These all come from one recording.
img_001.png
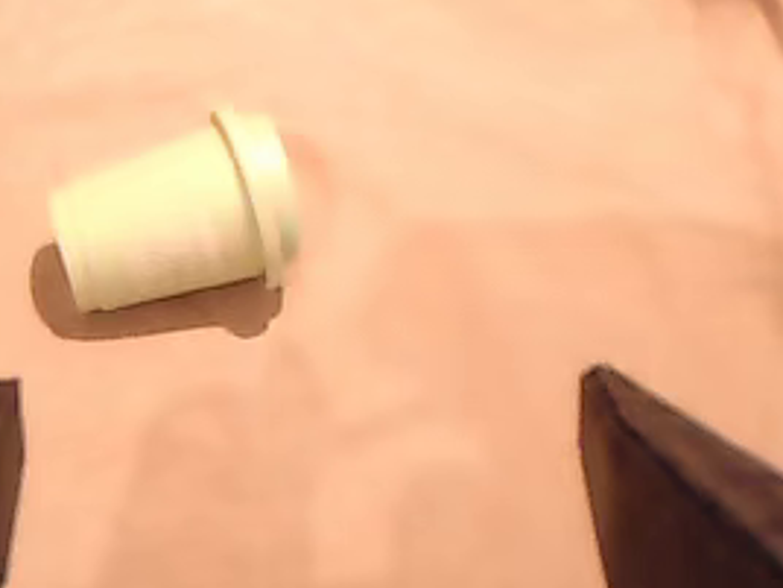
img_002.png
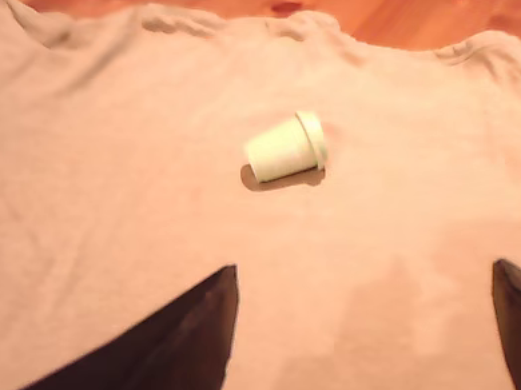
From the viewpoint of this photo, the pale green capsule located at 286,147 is 13 inches away.
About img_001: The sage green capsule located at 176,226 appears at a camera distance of 9 inches.
